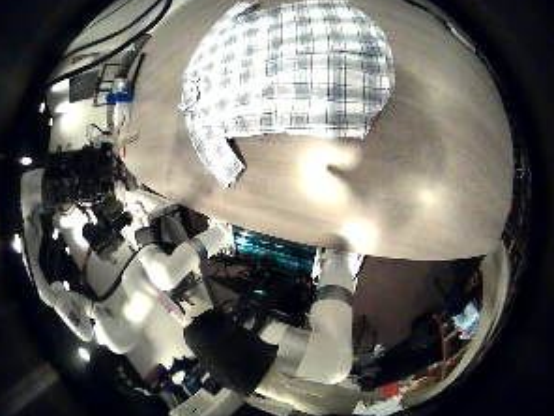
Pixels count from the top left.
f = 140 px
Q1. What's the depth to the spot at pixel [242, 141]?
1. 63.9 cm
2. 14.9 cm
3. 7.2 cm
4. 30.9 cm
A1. 4

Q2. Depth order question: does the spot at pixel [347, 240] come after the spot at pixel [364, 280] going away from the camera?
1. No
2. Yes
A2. 1

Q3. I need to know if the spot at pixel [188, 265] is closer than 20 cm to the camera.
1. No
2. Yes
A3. 1

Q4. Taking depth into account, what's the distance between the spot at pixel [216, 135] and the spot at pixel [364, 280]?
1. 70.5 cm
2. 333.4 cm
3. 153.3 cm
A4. 3

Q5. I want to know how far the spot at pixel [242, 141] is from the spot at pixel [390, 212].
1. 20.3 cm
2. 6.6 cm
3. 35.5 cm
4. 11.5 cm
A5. 3

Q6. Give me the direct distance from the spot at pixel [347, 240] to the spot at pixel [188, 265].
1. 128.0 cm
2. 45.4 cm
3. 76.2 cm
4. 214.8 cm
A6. 2

